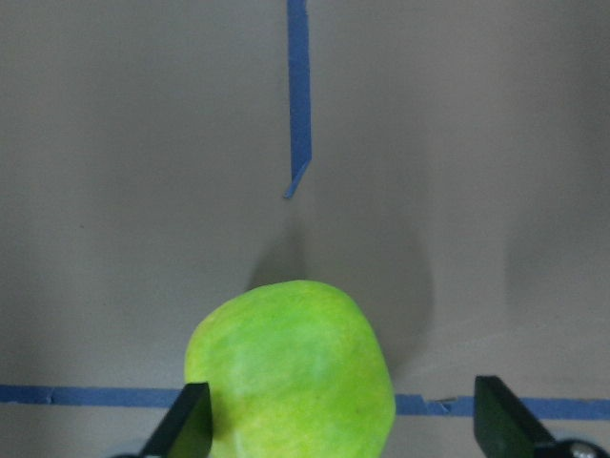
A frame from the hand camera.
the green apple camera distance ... 15.6 cm
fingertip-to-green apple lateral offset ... left by 1.8 cm
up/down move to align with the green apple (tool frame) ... up by 1.3 cm
